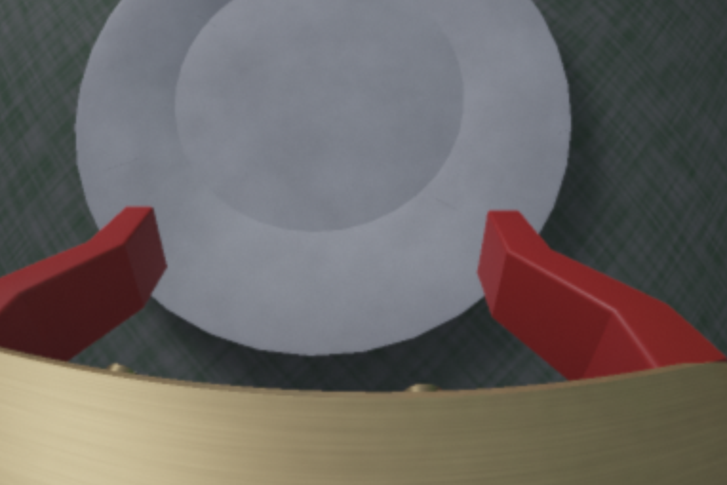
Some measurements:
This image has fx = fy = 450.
<question>After going 7.3 centimeters forward, am I still short of the plate at pixel (324, 122)?</question>
<answer>yes</answer>
